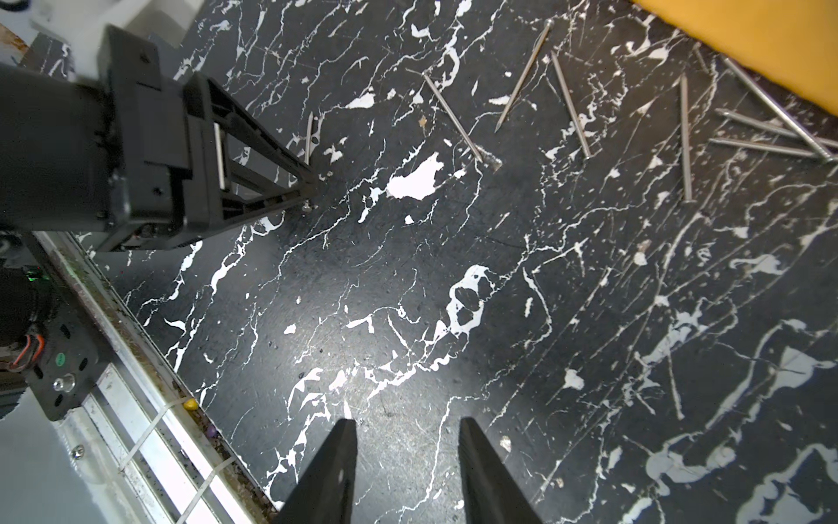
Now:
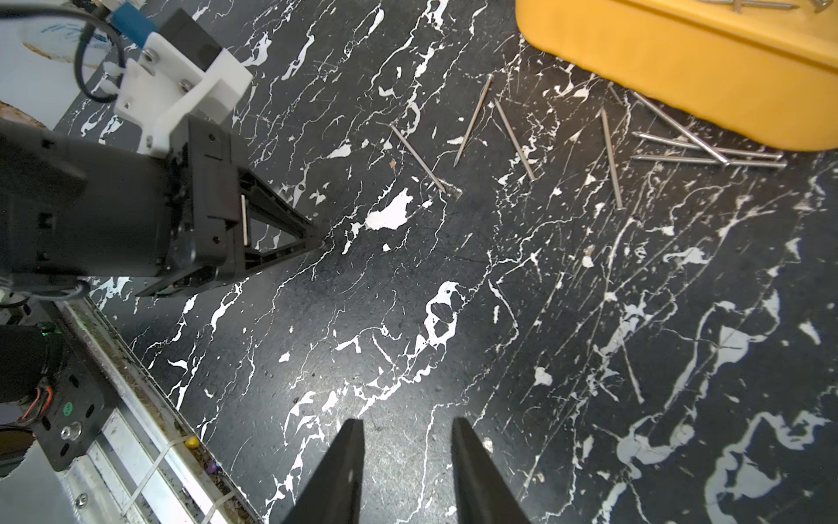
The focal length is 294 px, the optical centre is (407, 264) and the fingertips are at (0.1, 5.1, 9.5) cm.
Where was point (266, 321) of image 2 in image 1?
[271, 288]
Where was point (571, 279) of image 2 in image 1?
[618, 276]
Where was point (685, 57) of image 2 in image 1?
out of view
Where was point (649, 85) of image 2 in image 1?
[751, 50]
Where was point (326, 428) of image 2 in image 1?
[333, 408]
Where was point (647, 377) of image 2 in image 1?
[691, 392]
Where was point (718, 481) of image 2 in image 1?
[753, 508]
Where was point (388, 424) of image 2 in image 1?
[400, 410]
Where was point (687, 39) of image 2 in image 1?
out of view
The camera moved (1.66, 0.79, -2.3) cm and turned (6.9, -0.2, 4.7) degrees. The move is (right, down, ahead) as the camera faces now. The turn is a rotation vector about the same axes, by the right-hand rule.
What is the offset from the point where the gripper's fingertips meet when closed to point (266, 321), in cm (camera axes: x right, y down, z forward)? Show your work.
Same point in image 1: (271, 288)
Lens distortion: small, but non-square pixels can throw off triangulation
Estimated depth ≈ 23.5 cm
Right of the camera ≈ -11.2 cm
Down from the camera ≈ 4.2 cm
Offset = (right, down, depth) - fingertips = (-11.2, 4.2, 23.5) - (0.1, 5.1, 9.5) = (-11.3, -0.9, 14.0) cm
Would closing now pinch that exact spot? no
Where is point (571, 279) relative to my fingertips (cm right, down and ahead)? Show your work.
Same point in image 1: (618, 276)
Lens distortion: small
Without the rotation = (618, 276) rotated by (-6.9, 0.2, -4.7) degrees = (623, 294)
Parallax in x = 623 - 571 = 52 px
Pixels from centre = 623 - 407 = 216 px
Depth = (focal length × move right - pixels from centre × move ahead) / parallax = (294 × 1.66 - 216 × (-2.3)) / 52 = (488.04 - (-496.8)) / 52 = 984.84 / 52 = 18.9 cm
Right of the camera = (x - centre x) × depth / focal length = (571 - 407) × 18.9 / 294 = 10.5 cm
Down from the camera = (y - centre y) × depth / focal length = (279 - 264) × 18.9 / 294 = 1.0 cm
Offset = (right, down, depth) - fingertips = (10.5, 1.0, 18.9) - (0.1, 5.1, 9.5) = (10.4, -4.1, 9.4) cm
Would closing now pinch that exact spot? no
